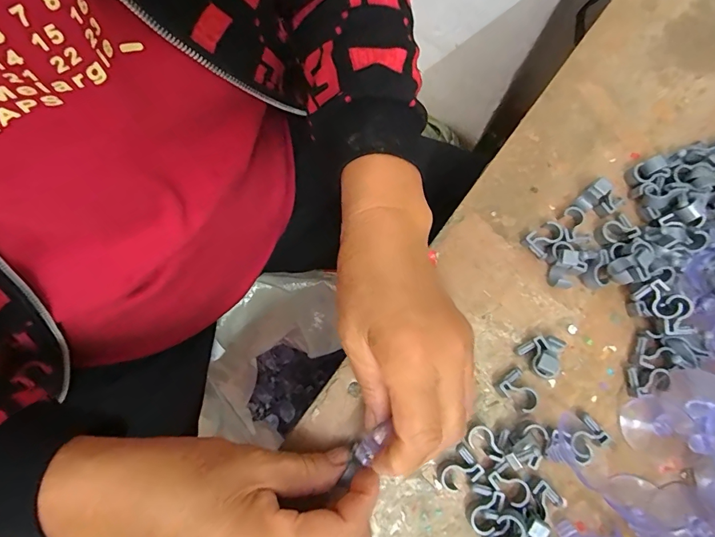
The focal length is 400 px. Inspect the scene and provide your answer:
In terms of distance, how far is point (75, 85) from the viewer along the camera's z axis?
0.17m

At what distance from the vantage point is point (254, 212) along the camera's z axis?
0.32m

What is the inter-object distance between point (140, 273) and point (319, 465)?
170mm

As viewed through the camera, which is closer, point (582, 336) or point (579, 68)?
point (582, 336)

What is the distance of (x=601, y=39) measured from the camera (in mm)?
318

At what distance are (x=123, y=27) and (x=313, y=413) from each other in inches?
8.81

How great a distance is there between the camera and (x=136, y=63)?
205 mm

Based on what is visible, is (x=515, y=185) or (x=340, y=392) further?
(x=515, y=185)

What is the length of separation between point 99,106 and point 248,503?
8.14 inches

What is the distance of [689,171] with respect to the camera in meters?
0.28

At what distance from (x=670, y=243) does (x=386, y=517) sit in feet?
0.82

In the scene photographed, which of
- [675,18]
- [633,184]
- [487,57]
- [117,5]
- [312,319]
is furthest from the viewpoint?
[487,57]

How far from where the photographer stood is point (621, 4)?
0.33 metres

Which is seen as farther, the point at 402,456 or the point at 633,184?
the point at 633,184

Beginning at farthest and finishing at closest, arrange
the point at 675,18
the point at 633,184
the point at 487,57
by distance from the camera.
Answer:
the point at 487,57 > the point at 675,18 > the point at 633,184

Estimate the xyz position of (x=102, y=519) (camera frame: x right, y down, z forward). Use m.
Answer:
(-0.117, 0.115, 0.185)

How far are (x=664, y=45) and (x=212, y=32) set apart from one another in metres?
0.34

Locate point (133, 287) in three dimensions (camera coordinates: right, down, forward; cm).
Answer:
(-15.1, 1.3, 27.2)

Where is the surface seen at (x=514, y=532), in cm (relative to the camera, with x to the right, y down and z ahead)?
(8.9, 15.0, 22.9)

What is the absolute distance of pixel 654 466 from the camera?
0.819 feet

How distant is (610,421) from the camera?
0.26 metres

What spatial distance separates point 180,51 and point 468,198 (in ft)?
0.64

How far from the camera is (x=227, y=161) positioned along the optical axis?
0.28 meters
